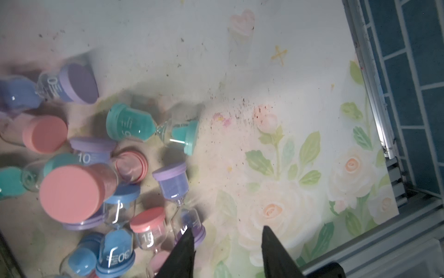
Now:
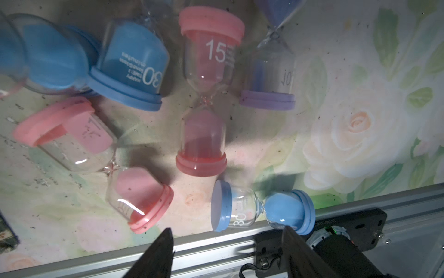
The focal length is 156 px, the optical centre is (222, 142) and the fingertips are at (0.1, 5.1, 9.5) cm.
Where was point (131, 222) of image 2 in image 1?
out of view
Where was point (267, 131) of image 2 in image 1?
[207, 241]
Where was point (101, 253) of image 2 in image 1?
out of view
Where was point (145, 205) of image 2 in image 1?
out of view
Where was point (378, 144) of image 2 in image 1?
[298, 218]
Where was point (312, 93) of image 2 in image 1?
[226, 209]
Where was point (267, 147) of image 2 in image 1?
[212, 250]
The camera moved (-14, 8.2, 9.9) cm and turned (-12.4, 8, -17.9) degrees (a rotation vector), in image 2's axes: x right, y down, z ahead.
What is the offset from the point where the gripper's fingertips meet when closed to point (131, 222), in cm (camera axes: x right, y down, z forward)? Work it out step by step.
In image 1: out of view, so can't triangulate
Depth by eye ≈ 12.4 cm
Right of the camera ≈ -7.3 cm
Down from the camera ≈ 6.0 cm
From the fingertips = (right, down, depth) - fingertips = (-7.3, 6.0, 12.4) - (0.1, 5.1, 9.5) = (-7.4, 0.9, 2.9) cm
If I closed now, would that point be between the fingertips? no
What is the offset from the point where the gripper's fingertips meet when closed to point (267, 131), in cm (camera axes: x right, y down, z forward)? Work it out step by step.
In image 1: (207, 241)
Lens distortion: small
Corrected for the turn = (207, 241) rotated by (12.4, -8, 17.9) degrees = (164, 190)
Parallax in x = 164 - 267 = -103 px
Pixels from centre = 164 - 222 = -58 px
Depth = (focal length · move right - pixels from centre · move ahead) / parallax = (156 · (-14) - (-58) · 9.9) / (-103) = (-2184 - (-574.2)) / (-103) = -1609.8 / (-103) = 15.6 cm
Right of the camera = (x - centre x) · depth / focal length = (267 - 222) · 15.6 / 156 = 4.5 cm
Down from the camera = (y - centre y) · depth / focal length = (131 - 142) · 15.6 / 156 = -1.1 cm
From the fingertips = (right, down, depth) - fingertips = (4.5, -1.1, 15.6) - (0.1, 5.1, 9.5) = (4.4, -6.2, 6.1) cm
If I closed now, would that point be between the fingertips? no
